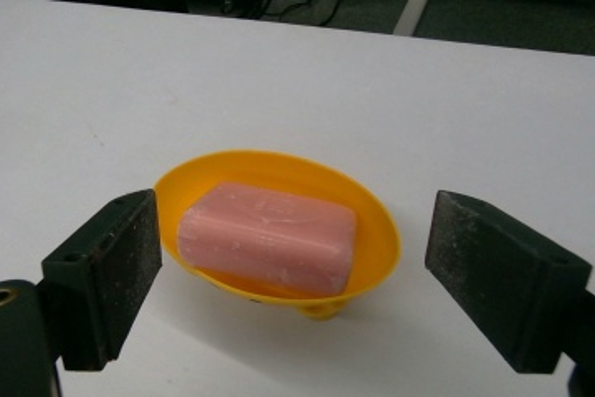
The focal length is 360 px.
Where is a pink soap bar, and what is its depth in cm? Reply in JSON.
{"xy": [268, 235], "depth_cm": 15.0}
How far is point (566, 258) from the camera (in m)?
0.065
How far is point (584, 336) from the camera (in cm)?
6.3
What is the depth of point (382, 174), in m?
0.242
